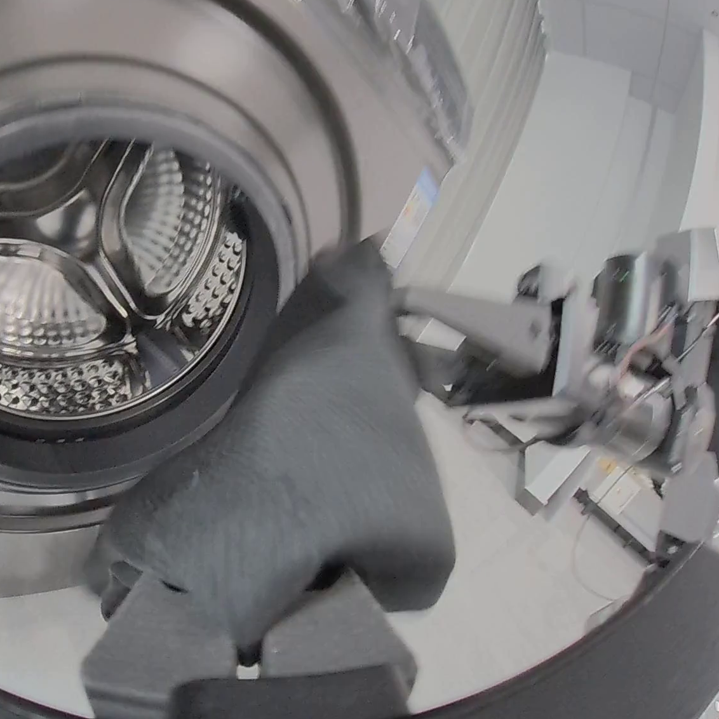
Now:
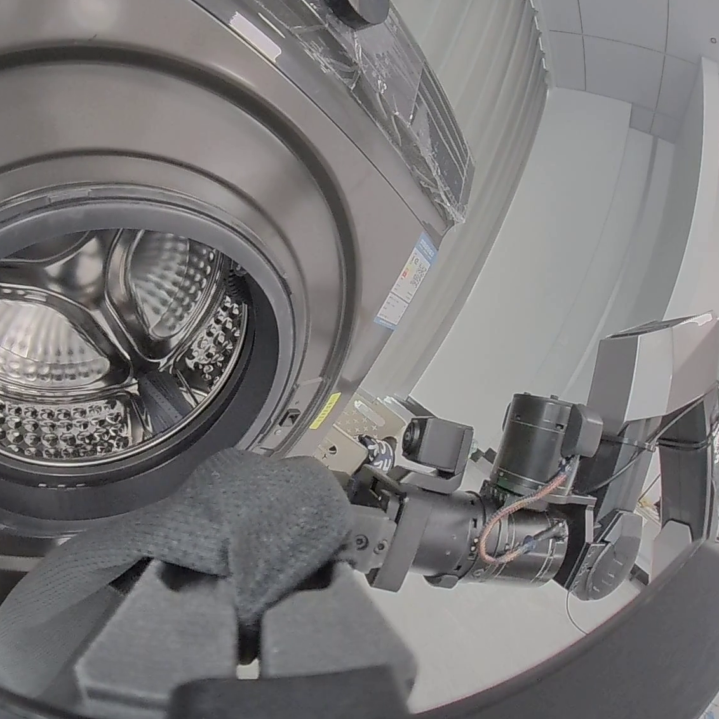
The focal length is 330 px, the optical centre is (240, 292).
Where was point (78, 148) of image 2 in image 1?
[69, 53]
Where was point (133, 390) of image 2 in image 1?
[131, 349]
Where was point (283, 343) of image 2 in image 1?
[284, 276]
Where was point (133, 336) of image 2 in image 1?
[129, 292]
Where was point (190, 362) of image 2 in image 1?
[187, 318]
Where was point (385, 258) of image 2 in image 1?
[387, 193]
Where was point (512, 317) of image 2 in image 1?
[510, 279]
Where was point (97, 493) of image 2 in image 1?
[96, 446]
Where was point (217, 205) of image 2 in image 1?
[213, 119]
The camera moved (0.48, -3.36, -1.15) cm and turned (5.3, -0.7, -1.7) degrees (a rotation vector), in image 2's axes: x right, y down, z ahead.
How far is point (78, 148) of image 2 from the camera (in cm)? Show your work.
Match in image 1: (69, 53)
Lens distortion: too large to triangulate
Depth ~ 15.5 cm
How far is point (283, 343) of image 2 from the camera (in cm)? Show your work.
Match in image 1: (284, 276)
Lens distortion: small
Corrected for the turn = (284, 276) rotated by (-5.3, 0.7, 1.7) degrees = (288, 308)
Shift in y = 308 - 343 = -35 px
Pixels from centre = 308 - 292 = 16 px
Depth = (focal length * move down - pixels from centre * move ahead) / shift = (330 * (-3.36) - 16 * (-1.15)) / (-35) = (-1108.8 - (-18.4)) / (-35) = -1090.4 / (-35) = 31.2 cm
